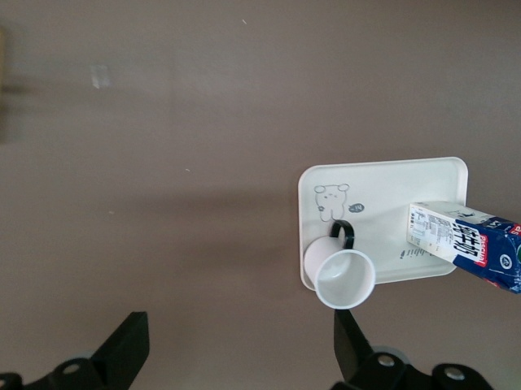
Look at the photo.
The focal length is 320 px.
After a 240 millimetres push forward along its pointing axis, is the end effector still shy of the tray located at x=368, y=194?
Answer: Yep
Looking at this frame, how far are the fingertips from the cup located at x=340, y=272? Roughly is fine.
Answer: Approx. 0.43 metres
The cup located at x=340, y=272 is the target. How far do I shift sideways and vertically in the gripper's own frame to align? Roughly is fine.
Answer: Right by 0.15 metres and down by 0.10 metres
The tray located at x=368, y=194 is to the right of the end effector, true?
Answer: Yep
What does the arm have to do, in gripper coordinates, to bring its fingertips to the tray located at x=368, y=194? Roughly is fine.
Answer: Right by 0.19 metres, up by 0.04 metres and forward by 0.38 metres
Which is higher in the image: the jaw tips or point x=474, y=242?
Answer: Point x=474, y=242
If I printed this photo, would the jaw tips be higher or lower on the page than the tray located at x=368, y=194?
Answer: Lower
